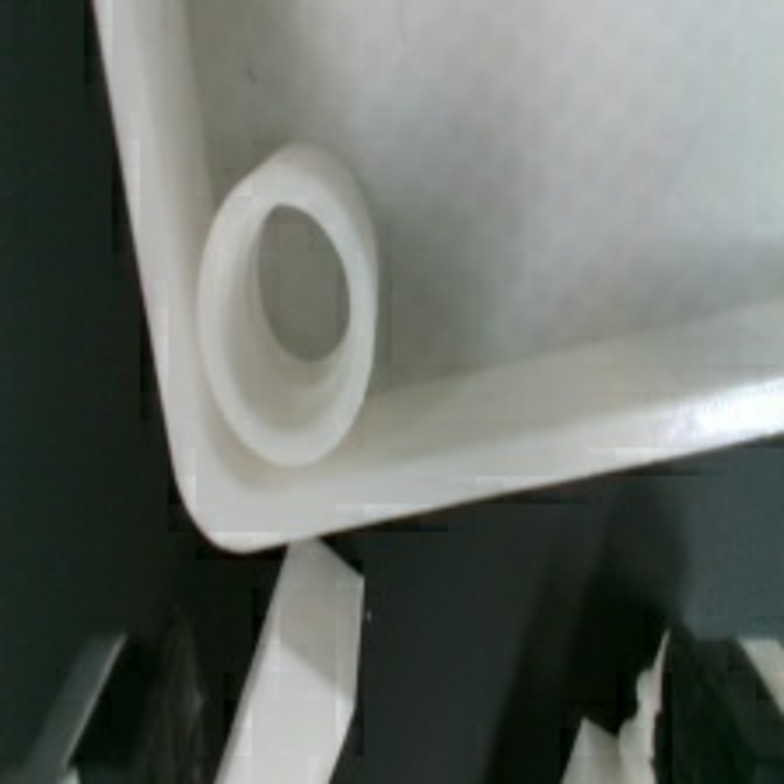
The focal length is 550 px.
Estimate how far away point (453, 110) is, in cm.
12.3
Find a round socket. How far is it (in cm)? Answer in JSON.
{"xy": [288, 309], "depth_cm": 13.1}
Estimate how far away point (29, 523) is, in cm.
14.6
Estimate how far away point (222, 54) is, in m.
0.121
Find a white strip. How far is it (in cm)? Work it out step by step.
Location: (316, 666)
Edges: (253, 657), (356, 689)
Apparent span = √((356 − 253)² + (689 − 657)²) = 108 px
Actual span ≈ 2.4 cm
Distance from the camera = focal length × actual span ÷ apparent span = 550 × 2.4 ÷ 108 = 12.2 cm
